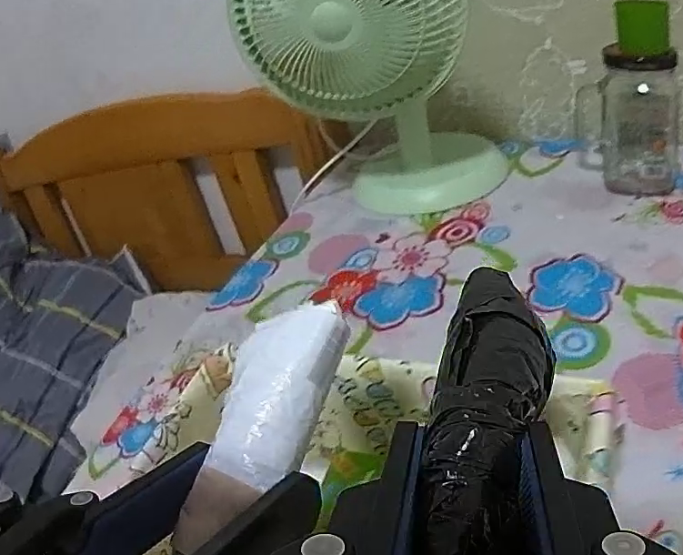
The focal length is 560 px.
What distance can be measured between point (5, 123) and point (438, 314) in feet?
3.812

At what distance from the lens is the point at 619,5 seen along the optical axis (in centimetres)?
41.0

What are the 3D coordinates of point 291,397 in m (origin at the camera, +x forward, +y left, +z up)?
(0.158, 0.015, -0.034)

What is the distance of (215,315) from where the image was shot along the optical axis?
50.6cm

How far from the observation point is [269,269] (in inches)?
21.49

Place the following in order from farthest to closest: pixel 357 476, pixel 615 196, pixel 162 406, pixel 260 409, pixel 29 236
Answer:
pixel 29 236, pixel 615 196, pixel 162 406, pixel 357 476, pixel 260 409

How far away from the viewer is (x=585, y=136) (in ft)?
2.013

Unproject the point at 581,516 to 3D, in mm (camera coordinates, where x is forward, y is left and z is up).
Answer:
(81, -39, -40)

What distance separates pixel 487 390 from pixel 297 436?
0.066 meters

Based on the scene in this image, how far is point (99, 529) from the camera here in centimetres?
12.3

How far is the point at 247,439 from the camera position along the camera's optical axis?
152mm

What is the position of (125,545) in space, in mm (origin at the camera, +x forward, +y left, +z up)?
(129, 61, -68)

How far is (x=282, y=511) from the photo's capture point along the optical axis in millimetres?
132

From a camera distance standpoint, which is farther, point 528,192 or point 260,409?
point 528,192

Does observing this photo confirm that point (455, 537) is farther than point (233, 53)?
No

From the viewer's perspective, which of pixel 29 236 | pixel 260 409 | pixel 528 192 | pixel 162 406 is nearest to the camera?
pixel 260 409

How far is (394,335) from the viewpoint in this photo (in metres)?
0.416

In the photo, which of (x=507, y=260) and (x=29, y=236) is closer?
(x=507, y=260)

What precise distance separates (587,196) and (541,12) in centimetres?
22.8

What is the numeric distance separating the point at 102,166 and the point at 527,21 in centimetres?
76.9

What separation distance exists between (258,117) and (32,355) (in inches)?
22.18

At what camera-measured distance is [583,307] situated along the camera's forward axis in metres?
0.382

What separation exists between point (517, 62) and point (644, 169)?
0.730 ft
